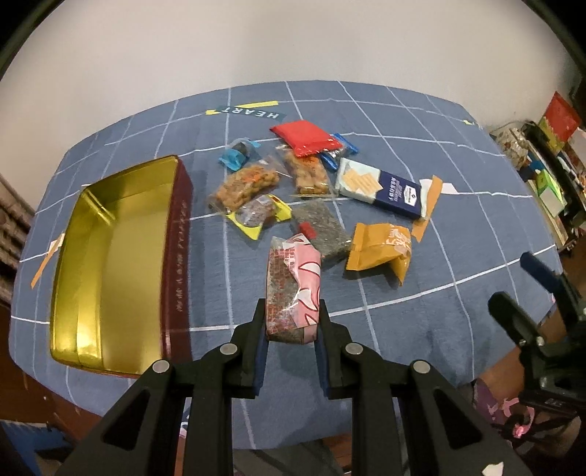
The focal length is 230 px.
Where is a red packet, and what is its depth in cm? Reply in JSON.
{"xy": [292, 314], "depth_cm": 9.9}
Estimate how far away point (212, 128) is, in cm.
32.5
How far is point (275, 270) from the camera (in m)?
0.11
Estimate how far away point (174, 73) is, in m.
0.33
